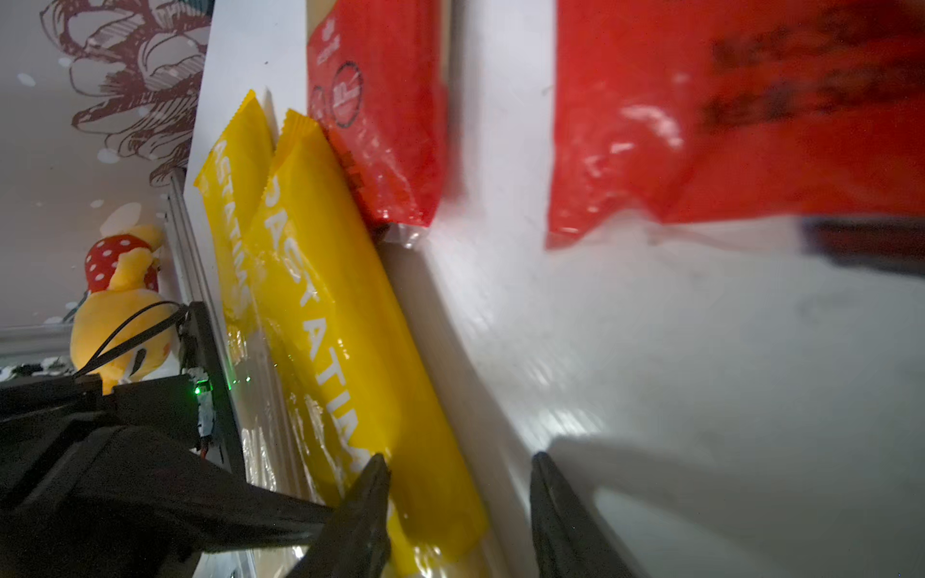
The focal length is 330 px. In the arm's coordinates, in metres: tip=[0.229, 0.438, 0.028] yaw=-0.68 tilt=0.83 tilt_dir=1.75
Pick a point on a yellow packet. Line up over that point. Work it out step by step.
Yellow packet: pixel (364, 406)
Where the gripper would land: (493, 446)
Offset right in the image ≈ -0.030 m
Offset up in the image ≈ 0.013 m
Image right, in the arm's axes = (cos(yaw), sin(yaw)) = (cos(-0.68), sin(-0.68)) = (0.778, -0.629)
Image up, in the arm's axes = (-sin(yaw), cos(yaw)) = (0.629, 0.778)
Move = offset right × image right + offset up × image up = -0.030 × (0.778, -0.629) + 0.013 × (0.629, 0.778) = (-0.015, 0.029) m
Goal = tip + move = (0.229, 0.438) + (-0.015, 0.029) = (0.214, 0.467) m
Length of the move = √((-0.015)² + 0.029²) = 0.033 m
Already lined up (within 0.02 m)? 0.033 ≥ 0.02, so no
